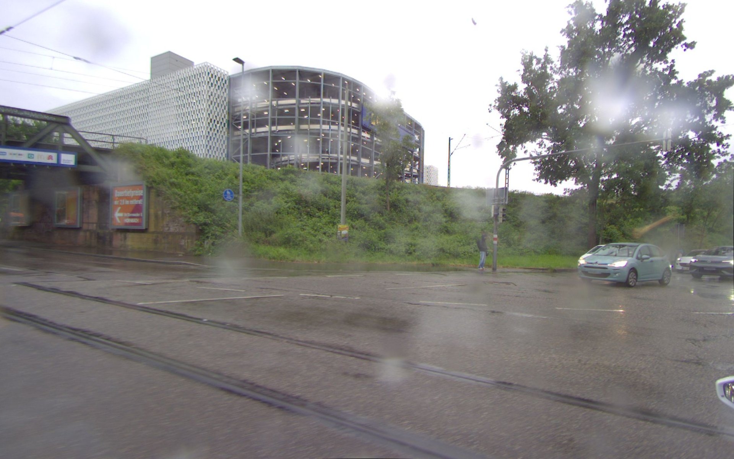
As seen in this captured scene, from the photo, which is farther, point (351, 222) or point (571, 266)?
point (351, 222)

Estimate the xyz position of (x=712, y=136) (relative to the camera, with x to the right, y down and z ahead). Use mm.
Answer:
(24098, -6457, 26493)

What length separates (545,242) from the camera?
30145 millimetres

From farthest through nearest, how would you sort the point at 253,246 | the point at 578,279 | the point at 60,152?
the point at 60,152 > the point at 253,246 > the point at 578,279

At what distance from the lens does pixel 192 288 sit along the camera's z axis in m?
9.32

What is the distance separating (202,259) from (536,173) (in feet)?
110

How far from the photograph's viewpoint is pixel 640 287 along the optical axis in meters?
12.5

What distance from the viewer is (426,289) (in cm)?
1010

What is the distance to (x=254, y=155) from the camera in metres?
75.5

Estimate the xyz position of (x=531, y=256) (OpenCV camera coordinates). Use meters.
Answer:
(10.39, 1.52, 24.22)

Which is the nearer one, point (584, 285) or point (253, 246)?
point (584, 285)

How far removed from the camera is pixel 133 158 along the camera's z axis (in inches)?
949

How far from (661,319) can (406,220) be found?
21603 millimetres

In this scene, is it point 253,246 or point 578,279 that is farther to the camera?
point 253,246

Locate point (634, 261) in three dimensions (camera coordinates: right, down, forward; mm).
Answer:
(9233, 987, 13121)

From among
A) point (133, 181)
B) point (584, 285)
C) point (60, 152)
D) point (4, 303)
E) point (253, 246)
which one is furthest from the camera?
point (60, 152)

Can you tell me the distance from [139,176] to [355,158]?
4956 centimetres

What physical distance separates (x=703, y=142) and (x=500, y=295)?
102 ft

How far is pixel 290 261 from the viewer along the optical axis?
62.6 feet

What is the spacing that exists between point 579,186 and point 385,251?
21889mm

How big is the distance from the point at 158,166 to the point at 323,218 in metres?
10.8

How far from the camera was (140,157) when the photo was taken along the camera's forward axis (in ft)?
79.4

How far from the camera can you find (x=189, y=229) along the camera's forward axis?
21.0 metres
